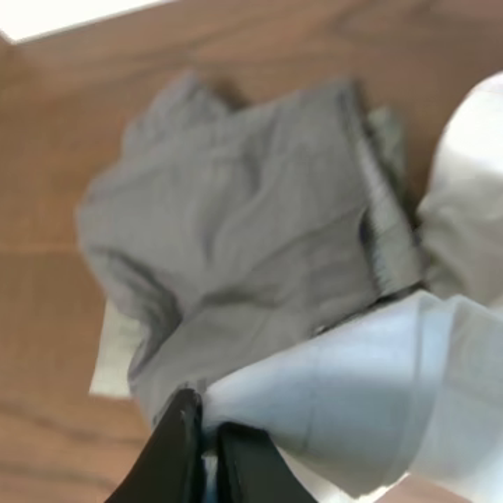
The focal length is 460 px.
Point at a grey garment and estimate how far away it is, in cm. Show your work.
Location: (227, 228)
Edge pixels: (95, 274), (363, 180)
Size in the image = √((363 − 95)² + (274 − 180)²) = 284 px
Real size ≈ 24.7 cm
Distance = focal length × real size ÷ size in the image = 460 × 24.7 ÷ 284 = 40.0 cm
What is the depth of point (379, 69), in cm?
44.1
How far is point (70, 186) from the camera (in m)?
0.579
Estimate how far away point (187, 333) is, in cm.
35.3
